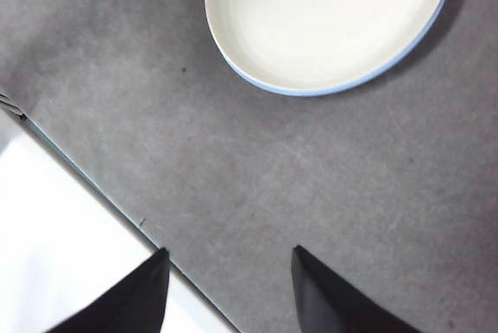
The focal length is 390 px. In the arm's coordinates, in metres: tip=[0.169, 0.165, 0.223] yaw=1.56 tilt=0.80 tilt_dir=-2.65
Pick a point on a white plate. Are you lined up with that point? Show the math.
White plate: at (303, 27)
Where the gripper would land if it went straight down: (343, 279)
Offset right in the picture ≈ -0.015 m
Offset up in the picture ≈ 0.215 m
Picture right, in the arm's axes = (cos(yaw), sin(yaw)) = (cos(1.56), sin(1.56)) = (0.011, 1.000)
Picture up, in the arm's axes = (-sin(yaw), cos(yaw)) = (-1.000, 0.011)
Move = offset right × picture right + offset up × picture up = -0.015 × (0.011, 1.000) + 0.215 × (-1.000, 0.011) = (-0.215, -0.013) m
Target = tip + move = (0.169, 0.165) + (-0.215, -0.013) = (-0.046, 0.152) m
Length of the move = √((-0.215)² + (-0.013)²) = 0.215 m
Lined up (within 0.02 m)? 0.215 ≥ 0.02, so no
